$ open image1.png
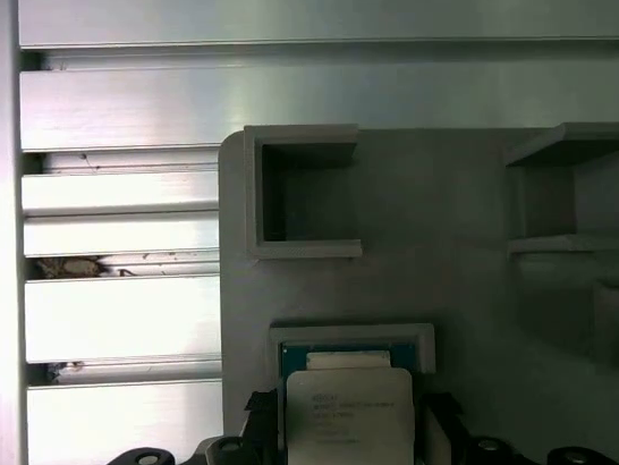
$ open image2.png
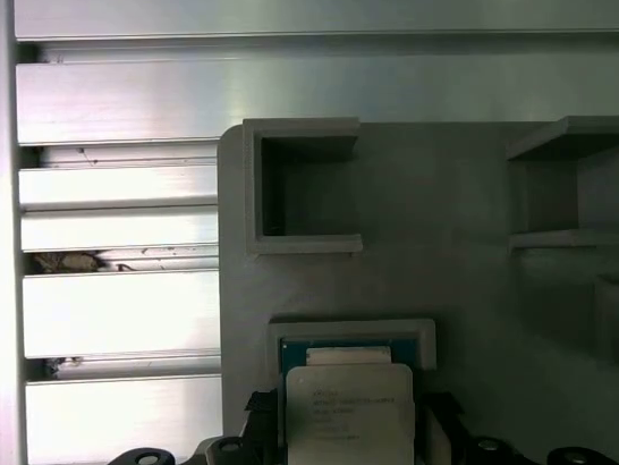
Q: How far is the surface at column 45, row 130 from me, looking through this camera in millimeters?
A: 171 millimeters
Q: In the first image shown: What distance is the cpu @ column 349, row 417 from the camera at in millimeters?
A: 148 millimeters
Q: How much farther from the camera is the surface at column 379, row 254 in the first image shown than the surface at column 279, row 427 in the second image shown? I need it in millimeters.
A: 23 millimeters
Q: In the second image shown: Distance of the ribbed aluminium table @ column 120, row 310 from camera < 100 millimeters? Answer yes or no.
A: no
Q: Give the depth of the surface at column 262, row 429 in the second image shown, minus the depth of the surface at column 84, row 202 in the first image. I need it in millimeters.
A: -54 millimeters
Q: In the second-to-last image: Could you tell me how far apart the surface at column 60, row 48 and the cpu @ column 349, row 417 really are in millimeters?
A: 174 millimeters
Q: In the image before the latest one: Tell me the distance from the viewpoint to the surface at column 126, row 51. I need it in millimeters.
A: 175 millimeters
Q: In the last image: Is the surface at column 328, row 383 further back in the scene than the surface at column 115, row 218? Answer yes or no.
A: no
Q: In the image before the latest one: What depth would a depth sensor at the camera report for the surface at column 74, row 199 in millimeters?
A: 173 millimeters
